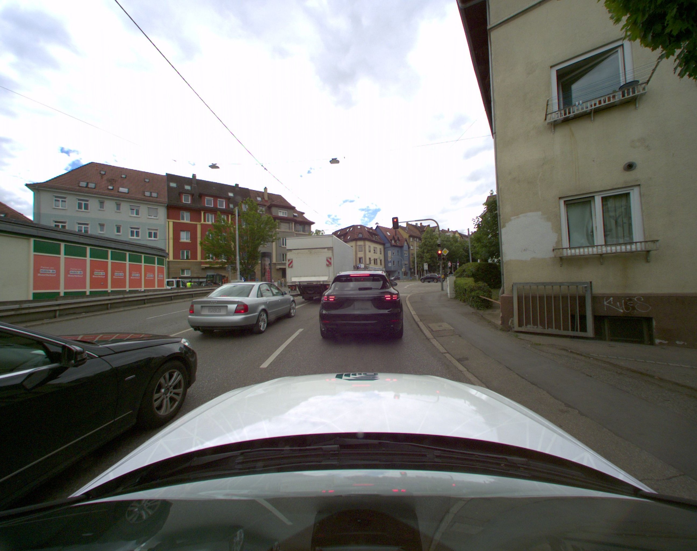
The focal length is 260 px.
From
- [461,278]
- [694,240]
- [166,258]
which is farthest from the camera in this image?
[166,258]

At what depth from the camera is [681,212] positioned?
188 inches

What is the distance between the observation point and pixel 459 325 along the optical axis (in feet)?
22.4

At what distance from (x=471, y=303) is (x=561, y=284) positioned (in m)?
3.84

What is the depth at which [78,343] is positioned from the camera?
1.90 m

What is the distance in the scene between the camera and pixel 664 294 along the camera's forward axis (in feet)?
15.8

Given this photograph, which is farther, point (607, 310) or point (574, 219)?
point (574, 219)

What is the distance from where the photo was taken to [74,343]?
74.5 inches

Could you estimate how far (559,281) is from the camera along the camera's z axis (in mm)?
5587

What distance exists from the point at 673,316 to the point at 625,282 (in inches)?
32.9

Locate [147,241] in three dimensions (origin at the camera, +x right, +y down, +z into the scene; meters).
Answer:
(-32.52, -5.12, 41.25)

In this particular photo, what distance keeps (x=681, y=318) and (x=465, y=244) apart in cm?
7446

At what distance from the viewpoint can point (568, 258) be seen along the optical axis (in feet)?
18.6

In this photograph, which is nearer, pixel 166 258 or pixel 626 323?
pixel 626 323

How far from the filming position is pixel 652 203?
196 inches

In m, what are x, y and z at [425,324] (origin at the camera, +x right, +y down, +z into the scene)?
(2.00, 1.40, 7.26)

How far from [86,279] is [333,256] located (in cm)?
1246

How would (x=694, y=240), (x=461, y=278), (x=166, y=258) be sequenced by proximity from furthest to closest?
(x=166, y=258) > (x=461, y=278) > (x=694, y=240)

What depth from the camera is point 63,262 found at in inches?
477

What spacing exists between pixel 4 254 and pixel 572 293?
18.8 m

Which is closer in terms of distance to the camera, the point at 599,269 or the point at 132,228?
the point at 599,269

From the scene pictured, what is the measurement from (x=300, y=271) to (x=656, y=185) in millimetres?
12181

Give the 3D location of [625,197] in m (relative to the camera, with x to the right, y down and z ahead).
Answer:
(5.49, -1.53, 5.26)
